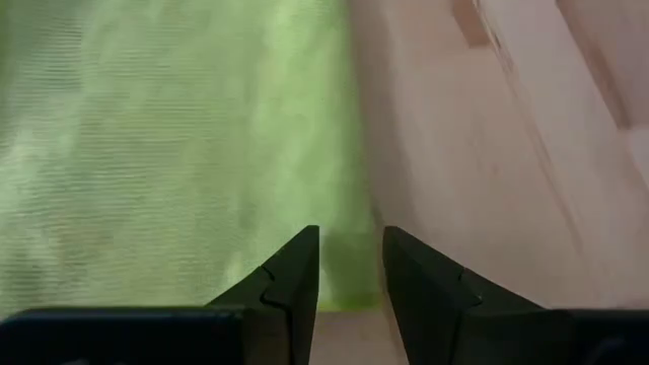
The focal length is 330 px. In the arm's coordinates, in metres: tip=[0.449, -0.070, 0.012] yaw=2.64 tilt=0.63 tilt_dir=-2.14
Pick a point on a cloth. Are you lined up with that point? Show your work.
Cloth: at (181, 151)
Spot straight below the gripper: (351, 248)
Error right in the picture ≈ -0.070 m
Error up in the picture ≈ 0.039 m
Picture right, in the arm's axes = (cos(yaw), sin(yaw)) = (cos(2.64), sin(2.64)) = (-0.877, 0.481)
Picture up, in the arm's axes = (-sin(yaw), cos(yaw)) = (-0.481, -0.877)
Move = error right × picture right + error up × picture up = -0.070 × (-0.877, 0.481) + 0.039 × (-0.481, -0.877) = (0.043, -0.068) m
Goal = tip + move = (0.449, -0.070) + (0.043, -0.068) = (0.492, -0.138) m
Length of the move = √(0.043² + (-0.068)²) = 0.080 m
Lined up (within 0.02 m)? 0.080 ≥ 0.02, so no
